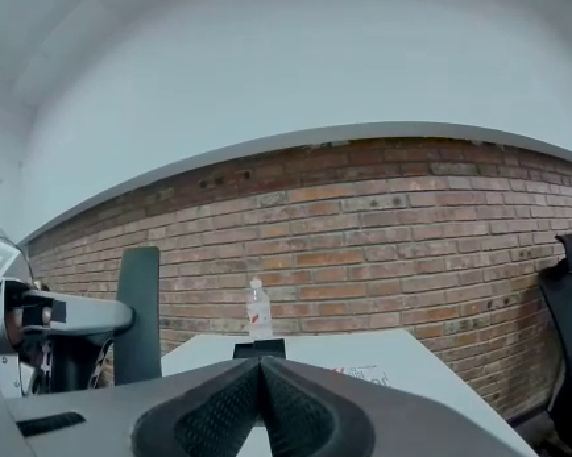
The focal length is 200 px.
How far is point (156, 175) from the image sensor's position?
2.424 ft

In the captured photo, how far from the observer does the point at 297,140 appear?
0.679 metres

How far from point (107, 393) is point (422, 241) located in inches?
32.82

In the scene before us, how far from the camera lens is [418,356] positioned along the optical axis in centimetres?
41.9

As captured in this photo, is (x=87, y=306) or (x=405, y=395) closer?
(x=405, y=395)

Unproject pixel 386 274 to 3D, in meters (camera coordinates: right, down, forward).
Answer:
(0.357, 0.152, 0.660)

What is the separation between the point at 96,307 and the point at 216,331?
690mm

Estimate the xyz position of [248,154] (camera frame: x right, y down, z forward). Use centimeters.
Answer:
(-13.5, -28.0, 73.2)

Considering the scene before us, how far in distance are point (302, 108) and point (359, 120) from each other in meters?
0.185

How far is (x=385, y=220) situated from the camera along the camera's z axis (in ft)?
2.261

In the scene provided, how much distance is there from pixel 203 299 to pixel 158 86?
1.022 metres

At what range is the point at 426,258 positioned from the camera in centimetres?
64.9

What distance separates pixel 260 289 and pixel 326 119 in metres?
0.574

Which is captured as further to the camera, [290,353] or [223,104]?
[223,104]

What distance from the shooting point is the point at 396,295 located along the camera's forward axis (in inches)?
25.35

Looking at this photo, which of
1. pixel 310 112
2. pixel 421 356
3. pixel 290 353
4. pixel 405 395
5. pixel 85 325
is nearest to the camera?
pixel 405 395

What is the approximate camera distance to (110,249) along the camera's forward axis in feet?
2.783

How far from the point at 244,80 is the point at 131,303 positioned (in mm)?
835

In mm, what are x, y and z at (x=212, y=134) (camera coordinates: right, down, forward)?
(-253, -344, 669)

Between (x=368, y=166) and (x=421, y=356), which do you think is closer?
(x=421, y=356)

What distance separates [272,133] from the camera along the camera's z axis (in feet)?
2.092

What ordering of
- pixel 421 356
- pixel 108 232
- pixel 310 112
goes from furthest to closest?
pixel 108 232
pixel 310 112
pixel 421 356

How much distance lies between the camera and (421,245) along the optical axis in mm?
659
